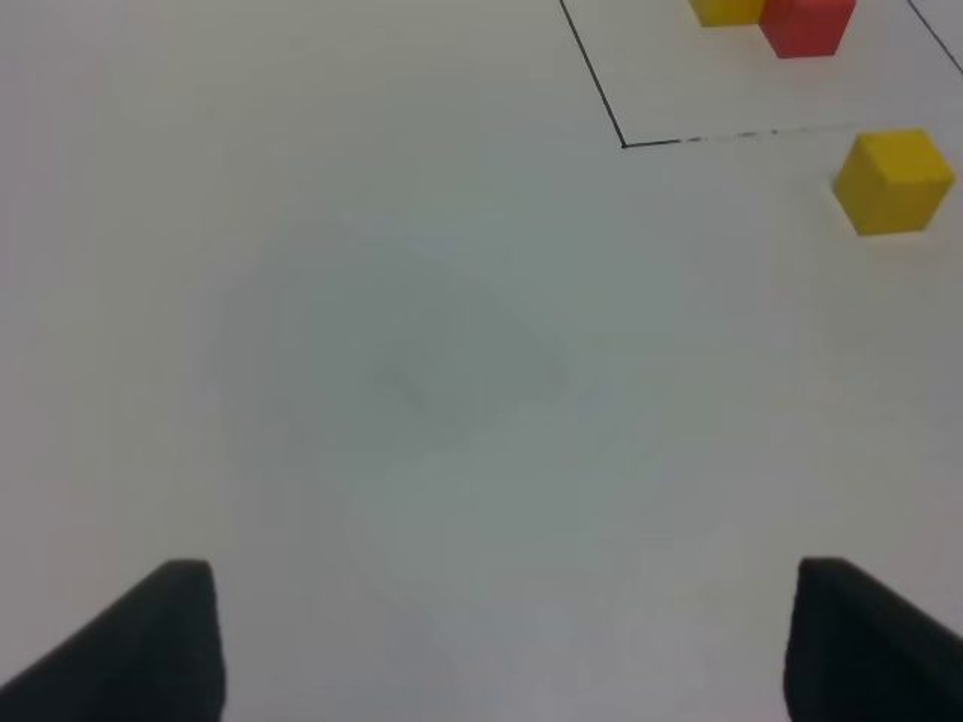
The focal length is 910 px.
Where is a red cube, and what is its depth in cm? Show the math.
Pixel: (804, 29)
Opposite edges: (762, 29), (844, 29)
Size in pixels = 844 − 762 = 82 px
Real size ≈ 5.2 cm
Depth = focal length × real size / size in pixels = 910 × 5.2 / 82 = 57.7 cm
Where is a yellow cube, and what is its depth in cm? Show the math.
Pixel: (894, 181)
Opposite edges: (890, 132), (898, 231)
Size in pixels = √((898 − 890)² + (231 − 132)²) = 99 px
Real size ≈ 5.3 cm
Depth = focal length × real size / size in pixels = 910 × 5.3 / 99 = 48.7 cm
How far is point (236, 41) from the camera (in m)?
0.59
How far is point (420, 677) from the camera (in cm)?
35.2
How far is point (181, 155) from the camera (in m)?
0.53
